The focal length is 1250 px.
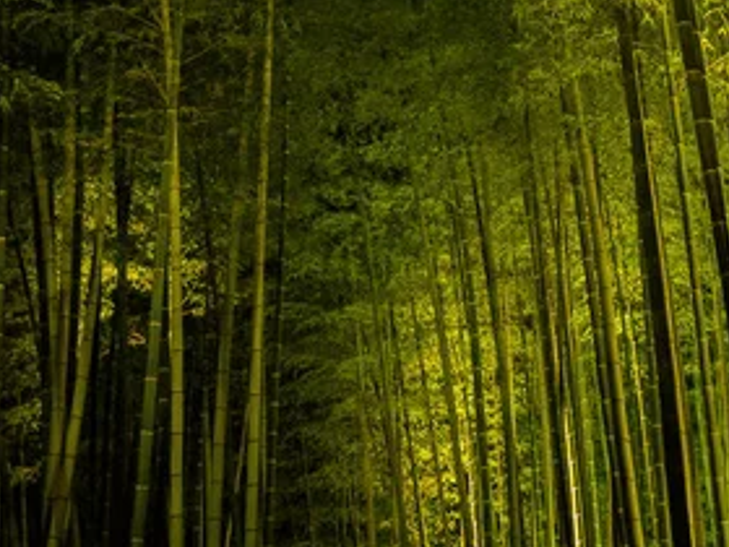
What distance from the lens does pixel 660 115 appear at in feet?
22.2

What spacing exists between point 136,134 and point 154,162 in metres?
0.94

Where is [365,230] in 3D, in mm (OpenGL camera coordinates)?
(11, 318, -9156)

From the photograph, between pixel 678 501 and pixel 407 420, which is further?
pixel 407 420

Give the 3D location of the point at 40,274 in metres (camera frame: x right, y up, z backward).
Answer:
(-1.75, 0.00, -6.81)

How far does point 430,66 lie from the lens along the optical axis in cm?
772

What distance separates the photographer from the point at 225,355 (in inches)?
254

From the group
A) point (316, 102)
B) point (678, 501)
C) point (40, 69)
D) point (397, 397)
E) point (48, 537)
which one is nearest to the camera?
point (678, 501)

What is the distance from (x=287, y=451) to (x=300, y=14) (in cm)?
679

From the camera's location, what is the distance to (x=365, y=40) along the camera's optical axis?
7.90 meters

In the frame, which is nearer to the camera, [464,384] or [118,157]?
[118,157]

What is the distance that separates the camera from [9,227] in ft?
25.5

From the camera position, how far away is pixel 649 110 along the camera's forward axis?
6660 mm

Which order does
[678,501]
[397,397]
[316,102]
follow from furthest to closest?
[397,397] → [316,102] → [678,501]

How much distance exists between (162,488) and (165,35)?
5.08 m

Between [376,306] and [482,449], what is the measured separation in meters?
1.30

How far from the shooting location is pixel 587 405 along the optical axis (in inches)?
335

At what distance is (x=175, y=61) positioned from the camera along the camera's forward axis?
5.52 metres

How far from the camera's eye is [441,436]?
417 inches

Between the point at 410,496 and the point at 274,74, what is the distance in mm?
5087

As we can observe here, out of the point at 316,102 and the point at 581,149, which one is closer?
the point at 581,149

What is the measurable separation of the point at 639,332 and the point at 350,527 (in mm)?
6035

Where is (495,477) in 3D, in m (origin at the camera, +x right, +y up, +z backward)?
(1.05, -1.62, -10.08)
